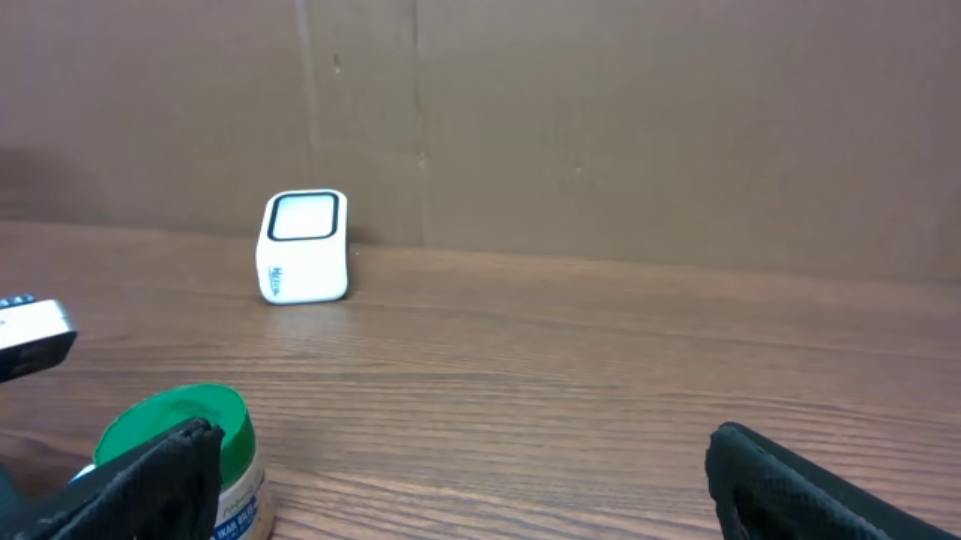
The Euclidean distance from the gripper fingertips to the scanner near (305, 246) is 44.8 cm.
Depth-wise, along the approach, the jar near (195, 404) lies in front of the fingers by 12.9 cm.
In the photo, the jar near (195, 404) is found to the left of the gripper.
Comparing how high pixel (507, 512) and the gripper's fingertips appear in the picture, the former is lower.
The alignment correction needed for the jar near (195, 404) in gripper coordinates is 14.8 cm to the left and 10.0 cm down.
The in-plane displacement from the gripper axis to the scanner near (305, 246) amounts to 17.9 cm to the left and 11.7 cm down.
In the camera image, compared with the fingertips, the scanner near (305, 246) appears higher.
